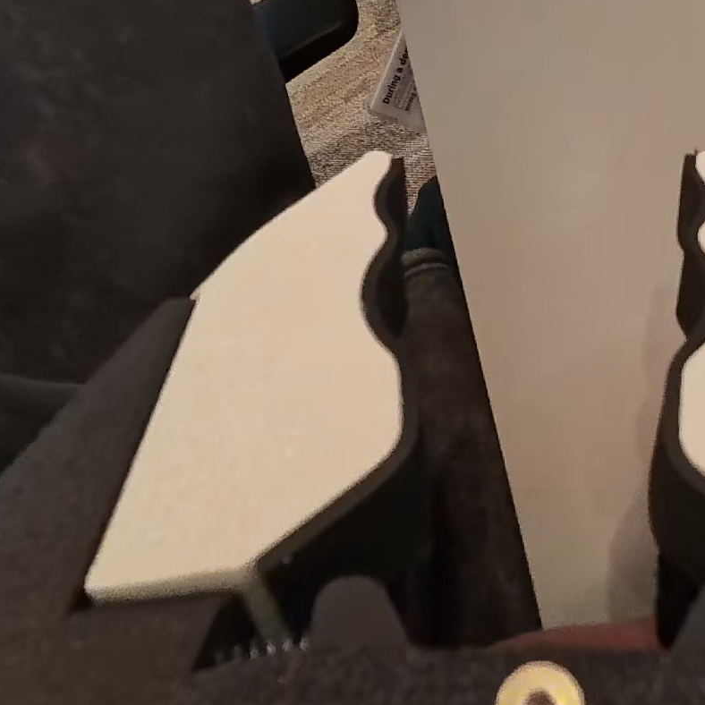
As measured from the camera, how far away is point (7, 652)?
2.77 inches

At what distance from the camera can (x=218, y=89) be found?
11.60 inches

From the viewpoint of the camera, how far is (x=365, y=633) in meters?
0.06

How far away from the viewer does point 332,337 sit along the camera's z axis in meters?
0.09

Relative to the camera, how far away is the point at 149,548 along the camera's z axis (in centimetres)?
7.5

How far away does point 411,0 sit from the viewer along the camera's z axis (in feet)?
1.06

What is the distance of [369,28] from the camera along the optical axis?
181.2 centimetres

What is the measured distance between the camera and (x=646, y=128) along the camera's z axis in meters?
0.20
